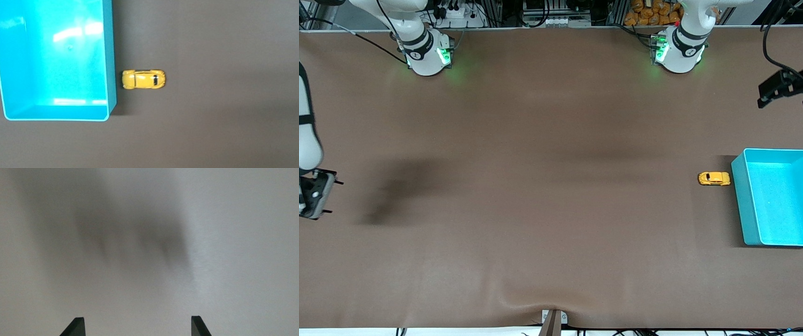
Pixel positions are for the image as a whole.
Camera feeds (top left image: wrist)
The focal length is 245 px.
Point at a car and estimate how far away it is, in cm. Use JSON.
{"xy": [143, 79], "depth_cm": 59.3}
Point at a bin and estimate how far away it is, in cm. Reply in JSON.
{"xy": [107, 37], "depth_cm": 54.6}
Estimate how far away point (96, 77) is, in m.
0.629
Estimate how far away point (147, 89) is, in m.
0.631
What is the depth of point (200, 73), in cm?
61.8
